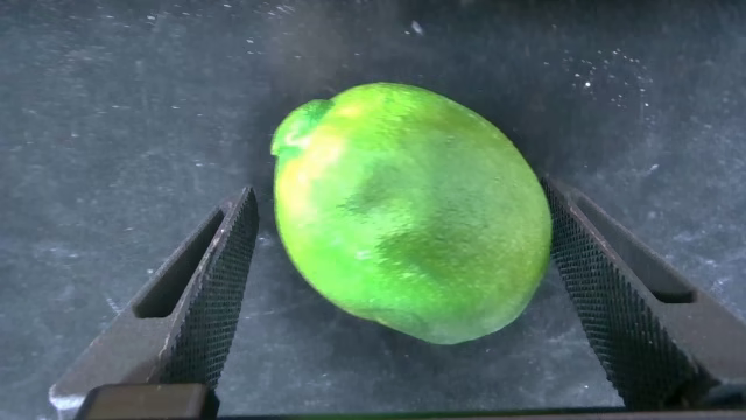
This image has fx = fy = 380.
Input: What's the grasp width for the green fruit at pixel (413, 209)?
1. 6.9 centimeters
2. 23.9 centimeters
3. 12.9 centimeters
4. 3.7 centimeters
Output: 1
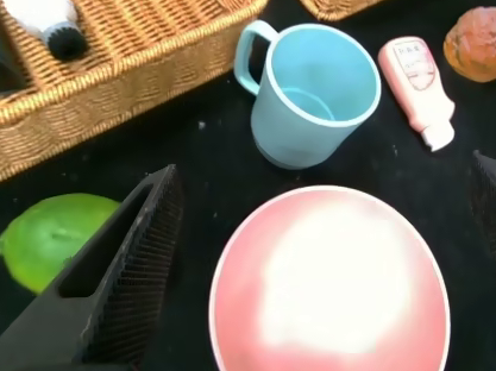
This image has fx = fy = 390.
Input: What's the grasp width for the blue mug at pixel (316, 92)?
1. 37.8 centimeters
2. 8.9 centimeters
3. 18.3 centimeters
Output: 2
